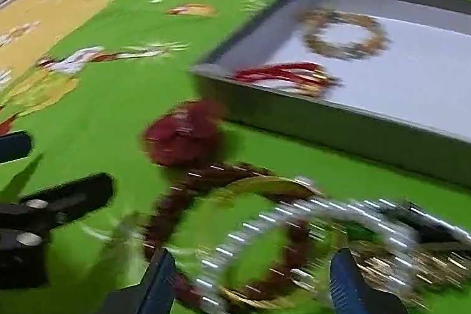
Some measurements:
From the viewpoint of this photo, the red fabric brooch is 20.1 centimetres away.
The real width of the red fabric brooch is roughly 4.3 centimetres.
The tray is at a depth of 21.0 centimetres.
